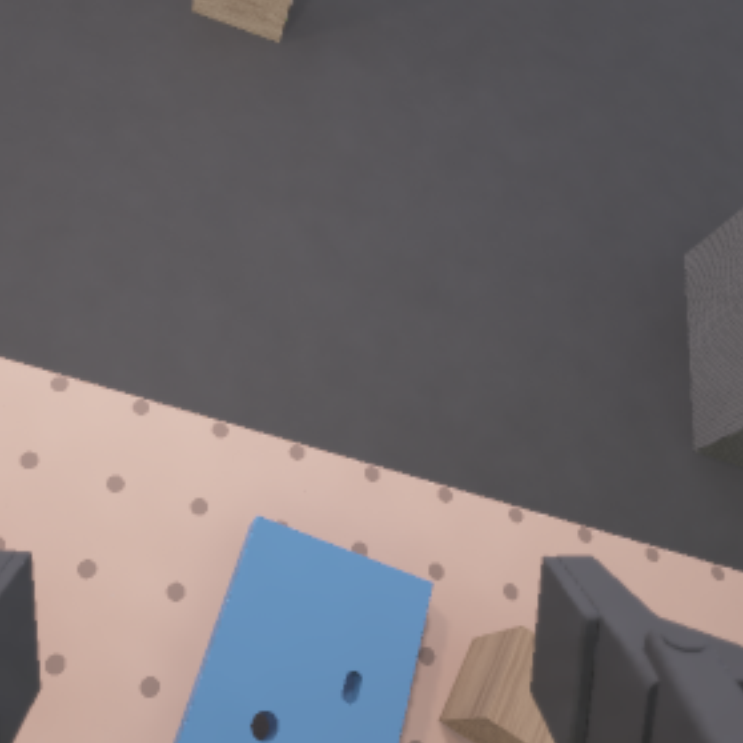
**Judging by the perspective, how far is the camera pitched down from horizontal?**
About 58 deg.

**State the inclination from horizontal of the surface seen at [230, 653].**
About 0 deg.

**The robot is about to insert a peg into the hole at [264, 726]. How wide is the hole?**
About 14 mm.

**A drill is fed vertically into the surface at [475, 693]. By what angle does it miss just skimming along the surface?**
About 0 deg.

